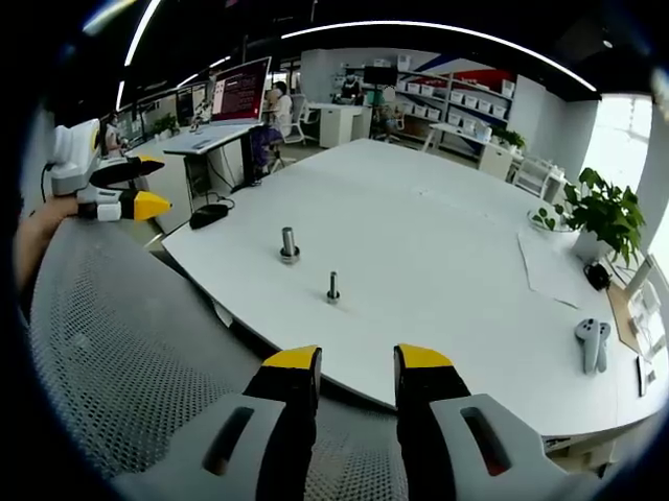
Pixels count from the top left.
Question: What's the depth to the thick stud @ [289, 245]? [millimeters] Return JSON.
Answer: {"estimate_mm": 378}

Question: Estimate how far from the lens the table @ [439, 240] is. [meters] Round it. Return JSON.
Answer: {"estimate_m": 0.47}

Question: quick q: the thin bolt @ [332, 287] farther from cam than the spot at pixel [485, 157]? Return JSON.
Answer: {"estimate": false}

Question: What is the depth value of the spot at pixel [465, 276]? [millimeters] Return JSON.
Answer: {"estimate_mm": 391}

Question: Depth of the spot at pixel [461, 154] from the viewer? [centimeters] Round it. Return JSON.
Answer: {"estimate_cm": 421}

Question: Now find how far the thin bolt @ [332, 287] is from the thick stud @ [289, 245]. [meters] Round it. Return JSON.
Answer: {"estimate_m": 0.11}

